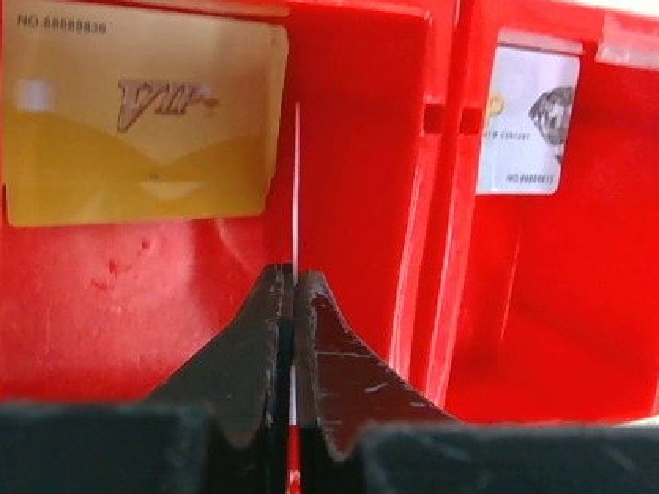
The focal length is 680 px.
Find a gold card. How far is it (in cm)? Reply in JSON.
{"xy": [139, 117], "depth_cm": 21.4}
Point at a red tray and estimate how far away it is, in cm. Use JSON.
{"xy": [510, 294], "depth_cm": 31.1}
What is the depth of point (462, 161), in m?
0.183
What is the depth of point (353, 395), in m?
0.080
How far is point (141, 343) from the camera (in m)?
0.241
